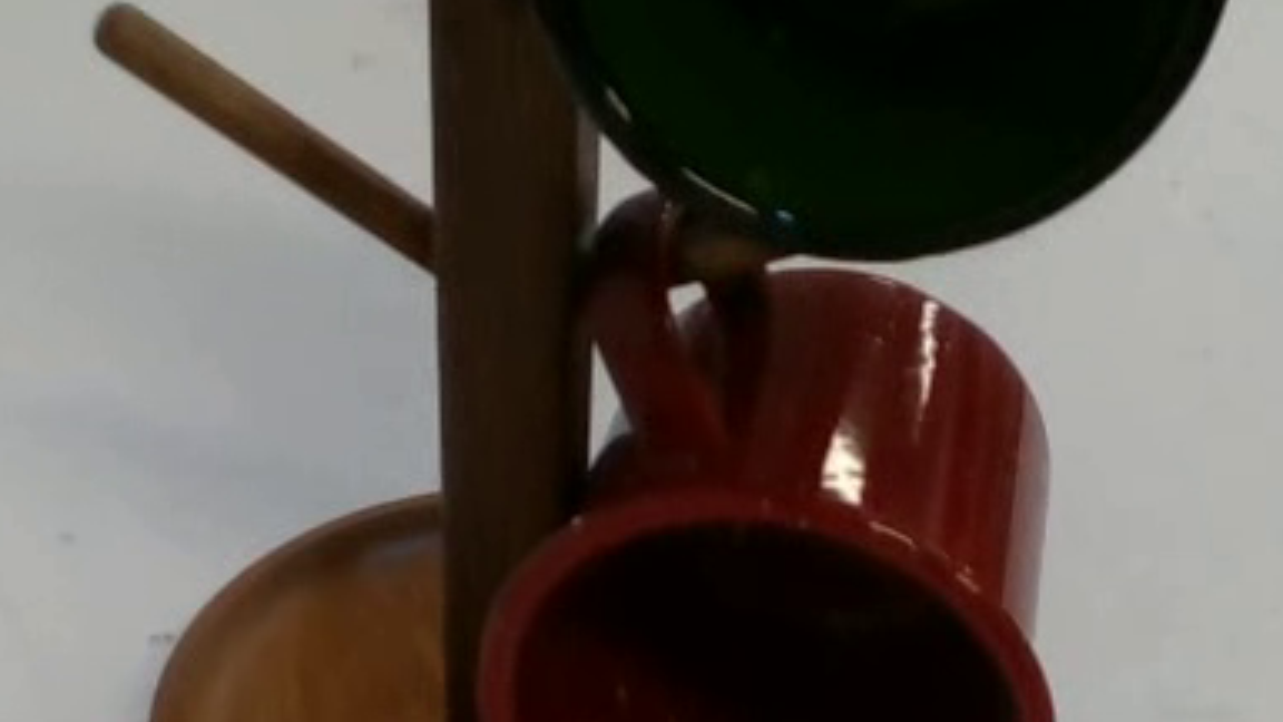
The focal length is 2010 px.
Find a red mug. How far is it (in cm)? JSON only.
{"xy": [790, 646], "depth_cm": 43.4}
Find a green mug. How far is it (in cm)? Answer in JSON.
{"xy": [887, 11], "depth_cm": 33.0}
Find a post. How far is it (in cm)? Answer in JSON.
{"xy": [506, 309], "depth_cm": 33.1}
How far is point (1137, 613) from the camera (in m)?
0.499
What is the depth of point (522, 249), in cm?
32.3
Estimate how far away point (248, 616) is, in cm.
44.0
